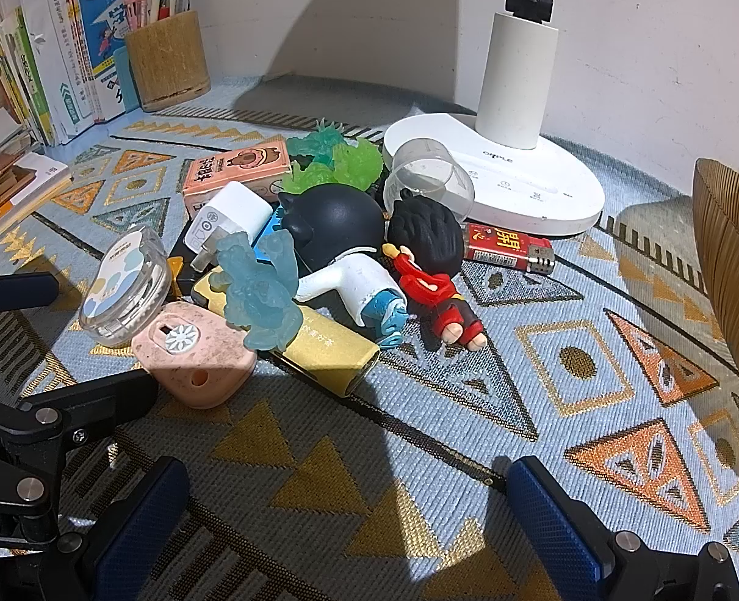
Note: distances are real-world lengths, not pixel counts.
point [305, 472] ↔ point [257, 91] distance: 432 millimetres.
point [351, 388] depth value: 123 millimetres.
point [257, 91]/point [179, 446] closer to camera: Point [179, 446].
point [448, 253] to point [351, 388] straight line: 64 millimetres.
point [486, 311] distance from lens: 160 millimetres.
point [418, 350] distance from lens: 143 millimetres.
sensor-to-point [448, 253] distance: 145 millimetres.
